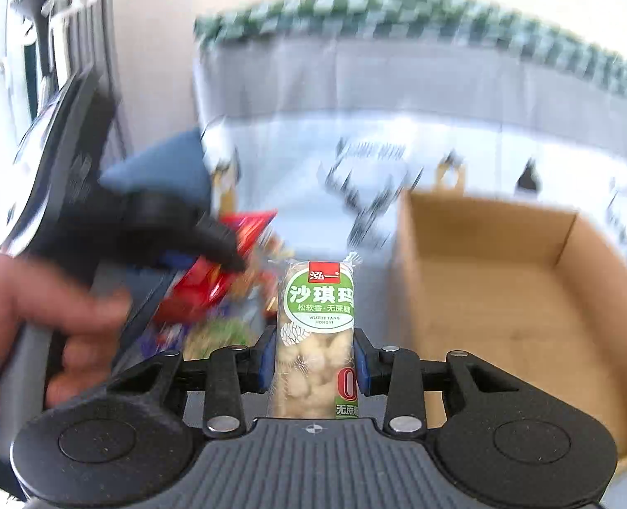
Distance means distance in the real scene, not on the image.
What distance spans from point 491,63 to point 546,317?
0.48 meters

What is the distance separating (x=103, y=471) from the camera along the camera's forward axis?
1.36 inches

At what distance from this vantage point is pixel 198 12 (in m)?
0.61

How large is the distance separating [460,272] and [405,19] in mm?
467

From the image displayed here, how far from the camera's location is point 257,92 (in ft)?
1.78

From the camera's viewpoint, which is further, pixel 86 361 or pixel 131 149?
pixel 131 149

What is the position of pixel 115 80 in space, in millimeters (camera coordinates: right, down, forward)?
(-621, -551, 705)

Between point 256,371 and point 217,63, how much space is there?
61.3 centimetres

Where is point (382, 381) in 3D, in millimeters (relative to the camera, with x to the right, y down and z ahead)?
(22, 41, 91)

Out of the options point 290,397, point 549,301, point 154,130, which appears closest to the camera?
point 290,397

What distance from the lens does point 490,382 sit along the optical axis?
0.237 feet

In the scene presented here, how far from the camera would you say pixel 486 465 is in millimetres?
39

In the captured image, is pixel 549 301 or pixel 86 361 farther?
pixel 549 301

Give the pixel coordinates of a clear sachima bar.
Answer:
(318,312)

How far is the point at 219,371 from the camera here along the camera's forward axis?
0.259 ft

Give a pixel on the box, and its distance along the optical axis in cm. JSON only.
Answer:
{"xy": [525, 316], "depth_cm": 31.6}

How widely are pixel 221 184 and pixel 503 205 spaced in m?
0.44

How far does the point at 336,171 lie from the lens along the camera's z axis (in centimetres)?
55.9

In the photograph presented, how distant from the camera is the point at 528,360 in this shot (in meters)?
0.26
